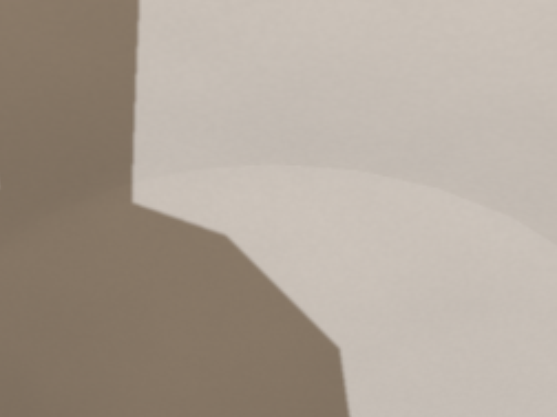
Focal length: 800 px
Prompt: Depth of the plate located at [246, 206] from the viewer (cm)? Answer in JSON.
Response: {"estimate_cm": 9.8}

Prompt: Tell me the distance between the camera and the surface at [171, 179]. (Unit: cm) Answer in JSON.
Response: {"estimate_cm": 9.6}

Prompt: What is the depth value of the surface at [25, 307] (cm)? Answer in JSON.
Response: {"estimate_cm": 10.9}

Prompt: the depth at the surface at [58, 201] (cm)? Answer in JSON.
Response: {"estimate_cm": 9.7}

